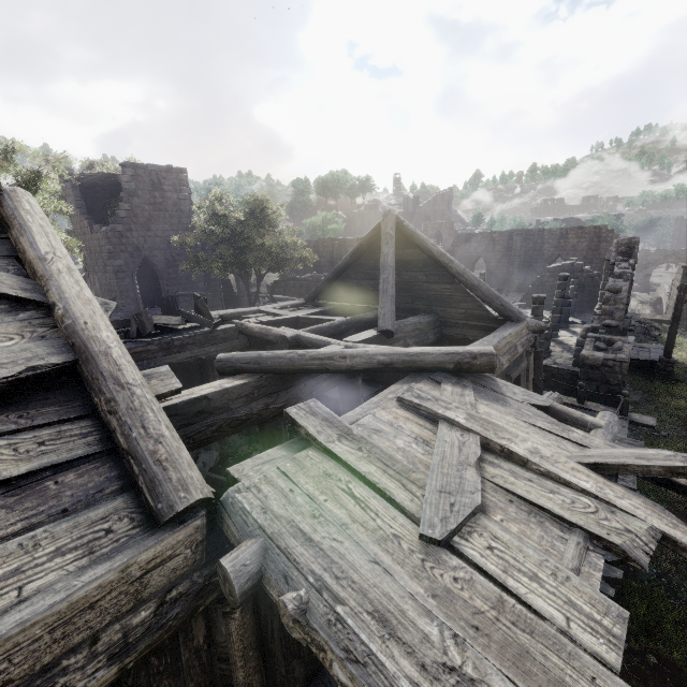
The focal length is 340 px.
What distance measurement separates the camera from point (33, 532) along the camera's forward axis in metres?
2.43

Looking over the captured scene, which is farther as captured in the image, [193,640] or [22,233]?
[22,233]

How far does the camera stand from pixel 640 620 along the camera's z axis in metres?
6.61

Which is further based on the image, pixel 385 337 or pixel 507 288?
pixel 507 288

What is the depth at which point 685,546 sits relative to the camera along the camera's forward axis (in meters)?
2.98

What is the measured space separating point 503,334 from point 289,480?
6989 mm

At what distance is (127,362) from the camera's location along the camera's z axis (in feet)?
11.5

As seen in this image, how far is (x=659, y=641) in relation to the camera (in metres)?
6.29

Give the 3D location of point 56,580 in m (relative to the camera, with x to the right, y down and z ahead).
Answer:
(-1.92, 1.59, 2.30)

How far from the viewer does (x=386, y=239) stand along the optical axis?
34.1 feet

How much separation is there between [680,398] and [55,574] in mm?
21255

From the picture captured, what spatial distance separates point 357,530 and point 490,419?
2.63 meters

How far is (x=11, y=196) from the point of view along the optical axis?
4539 millimetres

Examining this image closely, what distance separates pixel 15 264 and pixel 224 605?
4434 mm

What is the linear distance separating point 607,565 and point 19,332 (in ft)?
28.8

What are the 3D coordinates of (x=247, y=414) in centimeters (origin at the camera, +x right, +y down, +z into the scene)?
(-163, 121, 583)

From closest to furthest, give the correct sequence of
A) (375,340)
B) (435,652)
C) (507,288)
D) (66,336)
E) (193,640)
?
(435,652) < (193,640) < (66,336) < (375,340) < (507,288)

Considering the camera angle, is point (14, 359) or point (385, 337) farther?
point (385, 337)

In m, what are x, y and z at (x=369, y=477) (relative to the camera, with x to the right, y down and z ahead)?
(0.25, 1.29, 3.31)

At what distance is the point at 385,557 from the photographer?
8.66 feet

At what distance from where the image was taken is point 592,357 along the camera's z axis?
12.1 meters

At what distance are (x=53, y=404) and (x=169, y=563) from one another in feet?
6.23

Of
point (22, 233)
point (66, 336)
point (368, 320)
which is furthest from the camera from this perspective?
point (368, 320)
